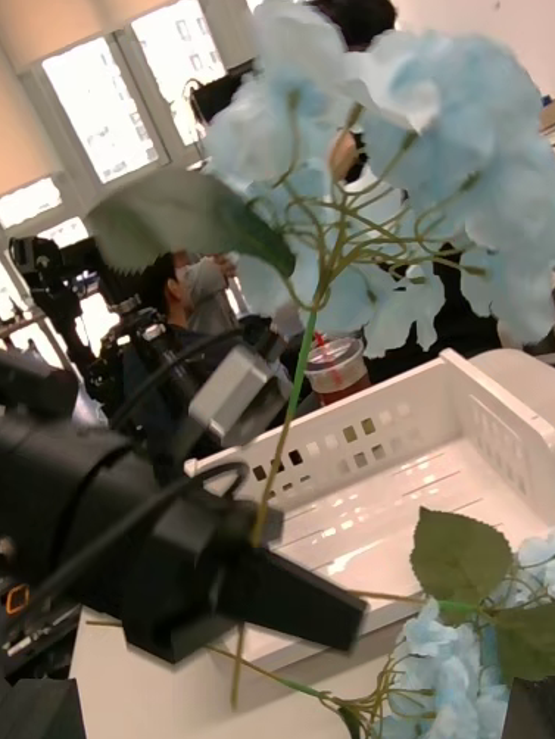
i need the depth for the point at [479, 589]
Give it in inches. 18.2 inches.
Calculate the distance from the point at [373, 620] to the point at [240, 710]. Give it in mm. 150 millimeters.
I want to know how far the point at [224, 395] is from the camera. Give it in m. 0.266 meters.
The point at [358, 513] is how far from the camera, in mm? 683 millimeters.
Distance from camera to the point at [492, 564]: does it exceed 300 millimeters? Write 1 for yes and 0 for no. 1
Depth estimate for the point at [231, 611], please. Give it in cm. 24.7 centimeters.
